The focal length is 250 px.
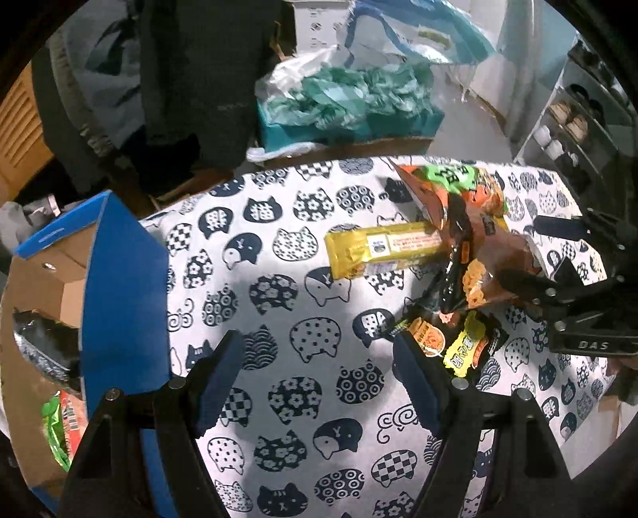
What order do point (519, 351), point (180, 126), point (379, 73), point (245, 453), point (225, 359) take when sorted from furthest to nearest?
point (180, 126) > point (379, 73) > point (519, 351) > point (245, 453) > point (225, 359)

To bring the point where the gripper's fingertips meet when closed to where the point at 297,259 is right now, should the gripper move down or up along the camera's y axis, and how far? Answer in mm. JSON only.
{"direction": "up", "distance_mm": 43}

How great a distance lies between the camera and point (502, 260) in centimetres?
14.5

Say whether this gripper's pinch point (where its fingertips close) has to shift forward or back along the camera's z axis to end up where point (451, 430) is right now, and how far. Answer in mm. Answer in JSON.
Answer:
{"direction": "back", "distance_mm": 81}

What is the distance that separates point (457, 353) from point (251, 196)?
0.802 feet

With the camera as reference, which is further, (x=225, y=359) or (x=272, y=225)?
(x=272, y=225)

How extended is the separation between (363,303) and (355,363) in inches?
2.12

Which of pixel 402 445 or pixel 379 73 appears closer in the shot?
pixel 402 445

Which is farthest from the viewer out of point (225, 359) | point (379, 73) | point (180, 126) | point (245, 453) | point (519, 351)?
point (180, 126)

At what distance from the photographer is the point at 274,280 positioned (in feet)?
0.68

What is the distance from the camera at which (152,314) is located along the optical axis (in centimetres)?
18.0

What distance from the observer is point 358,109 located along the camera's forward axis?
272mm

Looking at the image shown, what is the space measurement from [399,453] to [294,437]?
0.301 ft

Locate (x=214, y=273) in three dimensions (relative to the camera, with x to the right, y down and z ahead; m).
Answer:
(-0.095, 0.005, 0.213)

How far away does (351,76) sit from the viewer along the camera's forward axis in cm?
29.4

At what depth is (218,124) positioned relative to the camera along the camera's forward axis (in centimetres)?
28.1

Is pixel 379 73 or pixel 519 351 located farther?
pixel 379 73

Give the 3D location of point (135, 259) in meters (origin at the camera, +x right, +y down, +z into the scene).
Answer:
(-0.153, -0.007, 0.165)

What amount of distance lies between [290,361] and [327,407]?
0.05 m

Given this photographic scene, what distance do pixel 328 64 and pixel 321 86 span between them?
72mm

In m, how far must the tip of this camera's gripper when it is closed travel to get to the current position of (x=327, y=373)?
0.07

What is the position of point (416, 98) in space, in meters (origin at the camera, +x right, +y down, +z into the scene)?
(0.159, -0.273, 0.300)

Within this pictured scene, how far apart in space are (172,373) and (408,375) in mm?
209

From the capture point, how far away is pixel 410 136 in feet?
1.28

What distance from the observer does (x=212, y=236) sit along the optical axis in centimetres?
22.7

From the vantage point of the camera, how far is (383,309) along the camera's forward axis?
0.698ft

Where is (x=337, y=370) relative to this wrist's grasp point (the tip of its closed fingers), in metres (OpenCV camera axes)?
(0.016, 0.048, 0.055)
